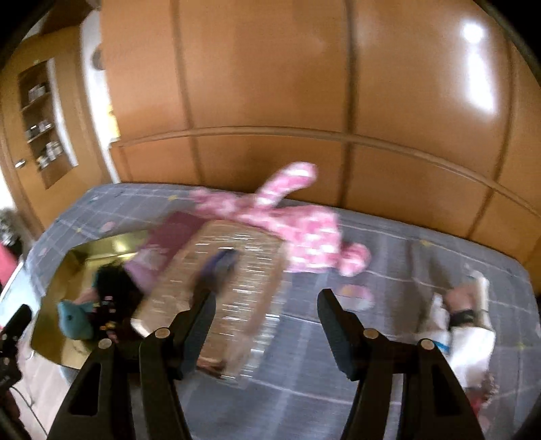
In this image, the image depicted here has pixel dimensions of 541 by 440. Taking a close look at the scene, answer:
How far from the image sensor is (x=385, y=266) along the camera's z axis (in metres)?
0.330

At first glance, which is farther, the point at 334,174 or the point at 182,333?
the point at 334,174

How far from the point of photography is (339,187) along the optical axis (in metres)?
0.452

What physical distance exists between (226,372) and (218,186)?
20.37 inches

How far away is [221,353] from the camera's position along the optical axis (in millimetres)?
148

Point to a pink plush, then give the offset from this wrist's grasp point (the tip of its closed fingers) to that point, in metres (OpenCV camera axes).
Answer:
[298, 223], offset (0.038, -0.052, 0.127)

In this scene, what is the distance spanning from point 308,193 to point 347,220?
0.121 metres

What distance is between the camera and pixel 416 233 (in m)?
0.380

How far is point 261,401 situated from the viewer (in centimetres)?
19.1

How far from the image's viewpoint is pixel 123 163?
674 millimetres

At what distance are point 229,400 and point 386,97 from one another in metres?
0.542

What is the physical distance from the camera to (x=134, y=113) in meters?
0.492

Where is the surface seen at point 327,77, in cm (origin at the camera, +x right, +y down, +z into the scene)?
(11.5, -30.4, 29.9)

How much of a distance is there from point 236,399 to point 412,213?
51.3 centimetres

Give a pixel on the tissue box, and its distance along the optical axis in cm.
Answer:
(243, 271), 20.6 cm

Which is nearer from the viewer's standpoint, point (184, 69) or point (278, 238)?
point (278, 238)

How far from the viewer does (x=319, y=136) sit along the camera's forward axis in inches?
15.46

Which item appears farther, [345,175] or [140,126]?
[140,126]

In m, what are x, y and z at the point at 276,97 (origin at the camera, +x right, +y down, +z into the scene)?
(0.020, -0.288, 0.363)
